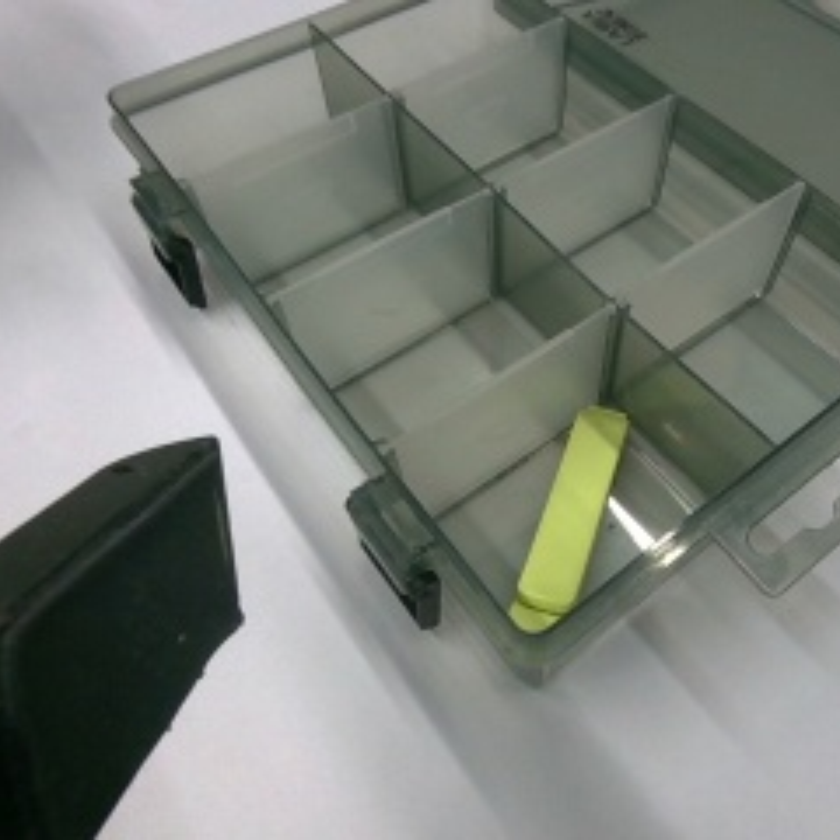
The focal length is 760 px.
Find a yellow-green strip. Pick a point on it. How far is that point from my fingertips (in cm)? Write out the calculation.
Where the fingertips would meet: pixel (594, 463), depth: about 11.2 cm
Yellow-green strip: pixel (575, 516), depth: about 17.5 cm
Ahead = object depth - fingertip depth = 17.5 - 11.2 = 6.3 cm
Right of the fingertips: about 0.1 cm
Down from the fingertips: about 1.6 cm
Distance = sqrt(ahead^2 + right^2 + down^2) = sqrt(6.3^2 + 0.1^2 + 1.6^2) = 6.5 cm
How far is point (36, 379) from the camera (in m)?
0.209
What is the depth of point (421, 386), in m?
0.208
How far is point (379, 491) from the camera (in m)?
0.150
